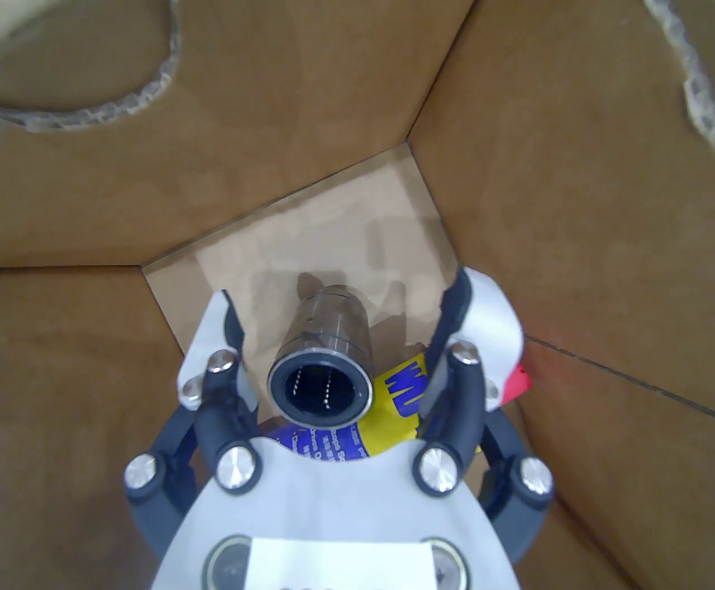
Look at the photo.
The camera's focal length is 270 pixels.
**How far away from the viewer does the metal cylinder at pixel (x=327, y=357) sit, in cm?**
about 10.8 cm

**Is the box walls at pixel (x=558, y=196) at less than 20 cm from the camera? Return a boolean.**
true

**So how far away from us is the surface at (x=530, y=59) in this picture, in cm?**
about 7.2 cm

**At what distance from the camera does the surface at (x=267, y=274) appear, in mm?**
about 191 mm

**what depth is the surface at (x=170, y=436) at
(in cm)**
about 7.5 cm

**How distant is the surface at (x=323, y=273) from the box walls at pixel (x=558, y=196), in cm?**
about 13.9 cm

